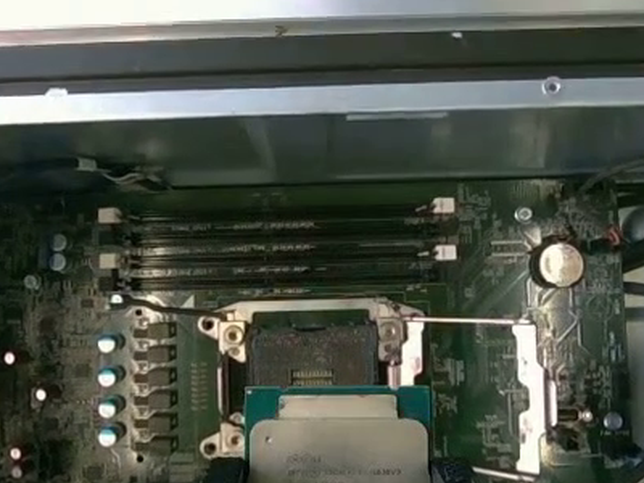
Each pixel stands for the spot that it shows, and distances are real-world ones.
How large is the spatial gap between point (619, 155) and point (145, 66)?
0.196 meters

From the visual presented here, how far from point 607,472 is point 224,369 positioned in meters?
0.178

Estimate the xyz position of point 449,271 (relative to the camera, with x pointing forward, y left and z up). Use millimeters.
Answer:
(292, -58, -13)

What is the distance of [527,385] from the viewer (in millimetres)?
247

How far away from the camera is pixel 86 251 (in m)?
0.292

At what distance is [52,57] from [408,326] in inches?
7.55

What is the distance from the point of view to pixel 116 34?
32.6cm

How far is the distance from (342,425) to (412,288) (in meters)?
0.144

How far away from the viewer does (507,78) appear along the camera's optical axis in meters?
0.149

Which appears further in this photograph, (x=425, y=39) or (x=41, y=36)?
(x=41, y=36)

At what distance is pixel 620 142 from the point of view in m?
0.237

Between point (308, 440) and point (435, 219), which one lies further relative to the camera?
point (435, 219)

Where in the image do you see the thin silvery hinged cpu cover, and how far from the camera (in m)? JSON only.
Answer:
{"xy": [528, 400], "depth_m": 0.247}

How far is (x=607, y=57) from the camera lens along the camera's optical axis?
0.488 feet

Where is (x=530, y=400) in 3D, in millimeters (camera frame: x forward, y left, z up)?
(247, -80, -61)

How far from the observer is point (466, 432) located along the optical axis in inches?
11.40

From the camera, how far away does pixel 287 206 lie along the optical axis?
294 millimetres

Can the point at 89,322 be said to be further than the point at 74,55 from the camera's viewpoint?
Yes
